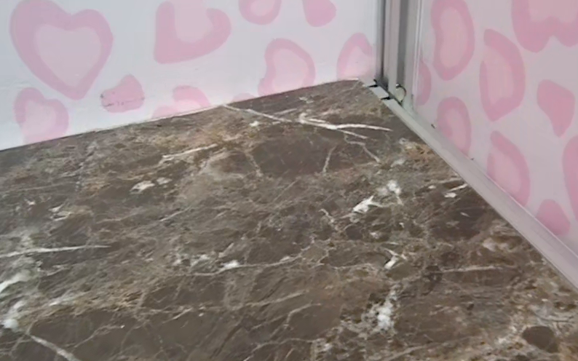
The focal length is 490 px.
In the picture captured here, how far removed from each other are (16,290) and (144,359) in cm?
9.9

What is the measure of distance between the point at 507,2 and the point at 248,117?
0.222 meters

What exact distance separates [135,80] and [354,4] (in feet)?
0.713

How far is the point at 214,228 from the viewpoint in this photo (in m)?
0.320

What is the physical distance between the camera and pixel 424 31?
491mm

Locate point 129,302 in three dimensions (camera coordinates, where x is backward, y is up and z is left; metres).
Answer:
(-0.274, -0.065, 0.087)

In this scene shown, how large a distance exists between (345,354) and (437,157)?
186 mm

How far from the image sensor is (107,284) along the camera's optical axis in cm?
28.7

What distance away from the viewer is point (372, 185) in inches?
13.45

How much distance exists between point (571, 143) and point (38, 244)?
0.362m

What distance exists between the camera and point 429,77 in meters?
0.499

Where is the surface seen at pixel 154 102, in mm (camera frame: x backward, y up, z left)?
(-486, 63, 121)

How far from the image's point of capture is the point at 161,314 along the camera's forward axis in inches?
10.37

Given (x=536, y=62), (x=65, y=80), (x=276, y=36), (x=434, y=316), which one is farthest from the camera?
(x=276, y=36)

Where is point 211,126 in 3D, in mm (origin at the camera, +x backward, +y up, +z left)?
(-432, 39, 62)

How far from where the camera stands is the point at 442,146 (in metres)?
0.377

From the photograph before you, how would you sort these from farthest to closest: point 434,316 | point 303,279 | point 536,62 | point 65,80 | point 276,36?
point 276,36
point 65,80
point 536,62
point 303,279
point 434,316

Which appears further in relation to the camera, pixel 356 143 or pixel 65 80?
pixel 65 80

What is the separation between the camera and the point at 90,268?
30.0 cm

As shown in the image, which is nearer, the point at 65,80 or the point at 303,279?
the point at 303,279

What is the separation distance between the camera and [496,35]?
0.395 metres

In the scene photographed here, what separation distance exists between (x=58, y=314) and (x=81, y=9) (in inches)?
10.18

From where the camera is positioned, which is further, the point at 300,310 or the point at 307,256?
the point at 307,256
